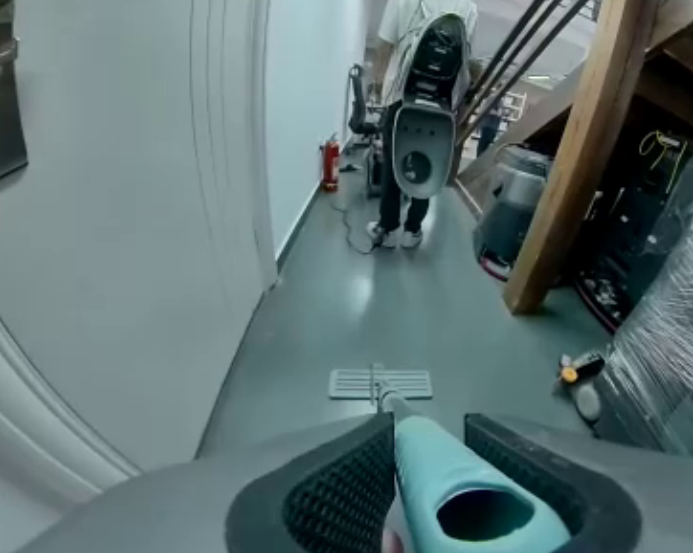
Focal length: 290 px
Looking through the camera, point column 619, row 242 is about 50 inches away.
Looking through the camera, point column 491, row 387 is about 44 inches away.
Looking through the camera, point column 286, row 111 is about 62 inches away.
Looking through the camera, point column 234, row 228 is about 46 inches away.
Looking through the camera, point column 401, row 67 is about 54 inches away.
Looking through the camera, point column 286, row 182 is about 72 inches away.
